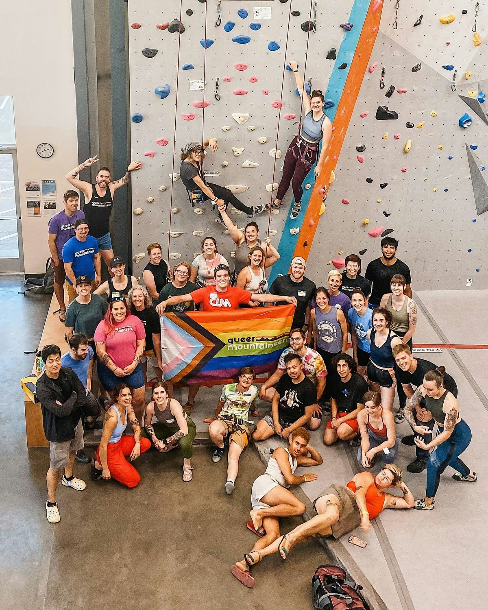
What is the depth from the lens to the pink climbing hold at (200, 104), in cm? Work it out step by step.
Edge pixels: (191, 103), (210, 103)
True span parallel to the image plane ≈ 22.7 cm
Apparent span = 210 - 191 = 19 px
Focal length ≈ 650 px
Distance from the camera = focal length * true span / apparent span = 650 * 22.7 / 19 = 776.6 cm
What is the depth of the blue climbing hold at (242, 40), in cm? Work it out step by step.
Edge pixels: (232, 40), (250, 40)
True span parallel to the image plane ≈ 22.3 cm
Apparent span = 250 - 232 = 18 px
Distance from the camera = focal length * true span / apparent span = 650 * 22.3 / 18 = 805.3 cm
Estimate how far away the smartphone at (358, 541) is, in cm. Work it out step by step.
Edge pixels: (348, 538), (367, 545)
True span parallel to the image plane ≈ 16.4 cm
Apparent span = sqrt((367 - 348)^2 + (545 - 538)^2) = 20 px
Distance from the camera = focal length * true span / apparent span = 650 * 16.4 / 20 = 533.0 cm
